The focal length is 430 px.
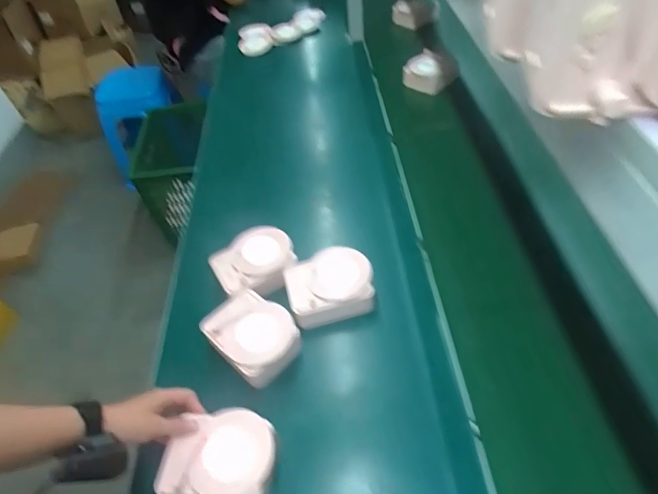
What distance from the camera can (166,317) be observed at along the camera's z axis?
1.477 meters

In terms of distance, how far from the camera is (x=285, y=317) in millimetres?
623

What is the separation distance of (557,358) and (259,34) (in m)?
1.267

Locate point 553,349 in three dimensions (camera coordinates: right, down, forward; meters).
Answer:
(0.320, 0.146, 0.602)

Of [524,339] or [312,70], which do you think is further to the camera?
[312,70]

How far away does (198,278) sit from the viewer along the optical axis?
142.1 centimetres

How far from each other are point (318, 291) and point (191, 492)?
11.93 inches

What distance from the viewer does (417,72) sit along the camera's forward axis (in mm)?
1089

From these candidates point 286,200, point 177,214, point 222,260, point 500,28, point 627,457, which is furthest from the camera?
point 177,214

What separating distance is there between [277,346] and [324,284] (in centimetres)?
12.2

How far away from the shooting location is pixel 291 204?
1.311m

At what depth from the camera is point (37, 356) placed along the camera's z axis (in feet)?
4.899

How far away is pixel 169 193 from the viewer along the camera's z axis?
163.1cm

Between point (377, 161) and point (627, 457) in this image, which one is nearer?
point (627, 457)

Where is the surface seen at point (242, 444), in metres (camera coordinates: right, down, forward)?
(-0.104, 0.239, 0.518)

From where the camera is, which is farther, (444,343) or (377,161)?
(377,161)

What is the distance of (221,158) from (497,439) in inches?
38.53

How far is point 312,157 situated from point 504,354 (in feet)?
2.550

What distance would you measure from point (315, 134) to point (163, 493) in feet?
3.024

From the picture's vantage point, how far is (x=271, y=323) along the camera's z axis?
0.623 meters

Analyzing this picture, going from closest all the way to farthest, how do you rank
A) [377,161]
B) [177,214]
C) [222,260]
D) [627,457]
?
[627,457], [222,260], [377,161], [177,214]

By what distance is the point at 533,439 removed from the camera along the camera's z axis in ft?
1.903

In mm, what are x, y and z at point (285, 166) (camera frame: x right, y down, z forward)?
(-123, -228, 1225)
